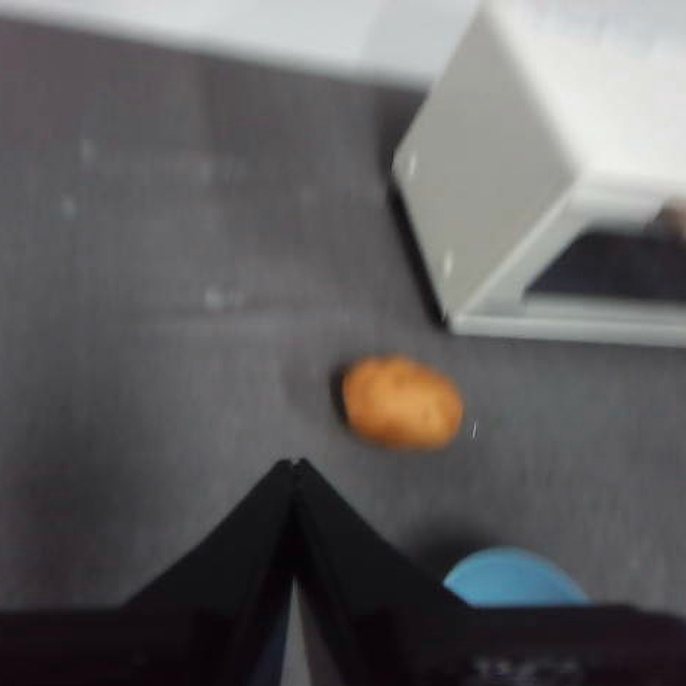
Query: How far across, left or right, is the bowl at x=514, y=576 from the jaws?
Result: Maybe 0.138 m right.
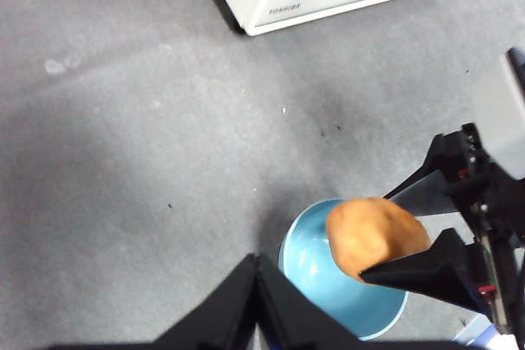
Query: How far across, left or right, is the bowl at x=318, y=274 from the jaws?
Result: Maybe 0.060 m right.
